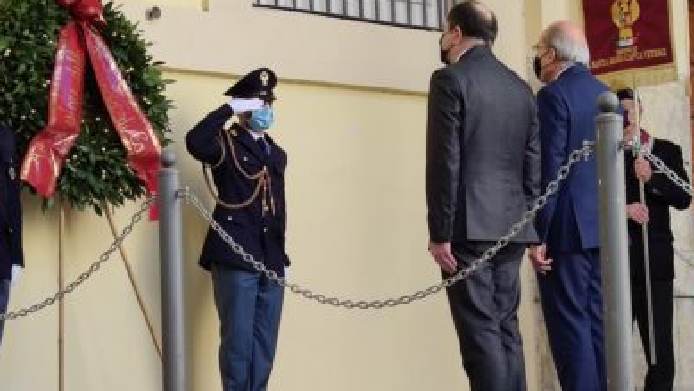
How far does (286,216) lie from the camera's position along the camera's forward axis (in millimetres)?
11886

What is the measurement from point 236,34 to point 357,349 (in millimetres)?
2015

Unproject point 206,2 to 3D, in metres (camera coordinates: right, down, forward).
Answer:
(-0.78, -1.07, 11.89)

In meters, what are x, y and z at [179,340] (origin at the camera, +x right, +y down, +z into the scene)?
(-0.64, 0.55, 8.14)

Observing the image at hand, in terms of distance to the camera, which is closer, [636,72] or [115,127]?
[115,127]

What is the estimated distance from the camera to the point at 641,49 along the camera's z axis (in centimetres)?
1277

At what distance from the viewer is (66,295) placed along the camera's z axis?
11.0 metres

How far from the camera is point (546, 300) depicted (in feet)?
31.3

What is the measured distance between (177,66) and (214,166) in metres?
0.65

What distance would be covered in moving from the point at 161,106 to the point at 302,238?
159 cm

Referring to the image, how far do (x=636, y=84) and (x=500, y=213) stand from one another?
423cm

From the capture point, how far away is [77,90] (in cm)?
1063

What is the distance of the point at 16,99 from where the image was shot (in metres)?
10.5

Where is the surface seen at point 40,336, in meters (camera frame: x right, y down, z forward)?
(-1.55, 0.71, 10.86)

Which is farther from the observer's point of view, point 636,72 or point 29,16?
point 636,72

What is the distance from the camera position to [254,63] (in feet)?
39.4

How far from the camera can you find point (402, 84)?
12913 millimetres

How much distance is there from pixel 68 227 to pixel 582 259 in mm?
2945

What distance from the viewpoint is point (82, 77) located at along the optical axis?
35.1 feet

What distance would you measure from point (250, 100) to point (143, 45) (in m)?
0.65

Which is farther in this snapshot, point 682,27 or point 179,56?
point 682,27
